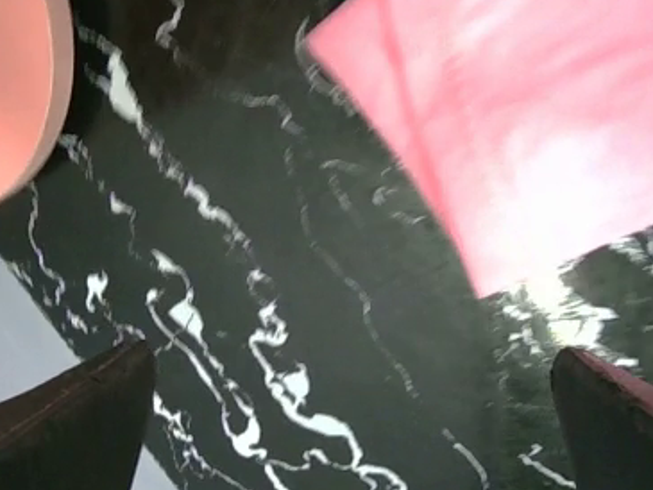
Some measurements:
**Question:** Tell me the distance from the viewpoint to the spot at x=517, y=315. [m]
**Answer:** 0.300 m

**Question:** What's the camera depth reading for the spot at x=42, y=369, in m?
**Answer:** 0.373 m

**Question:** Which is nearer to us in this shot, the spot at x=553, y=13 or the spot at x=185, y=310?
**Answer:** the spot at x=553, y=13

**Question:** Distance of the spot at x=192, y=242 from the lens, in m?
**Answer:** 0.324 m

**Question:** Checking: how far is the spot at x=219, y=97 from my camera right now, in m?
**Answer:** 0.294 m

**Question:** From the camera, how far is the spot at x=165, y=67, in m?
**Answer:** 0.294 m

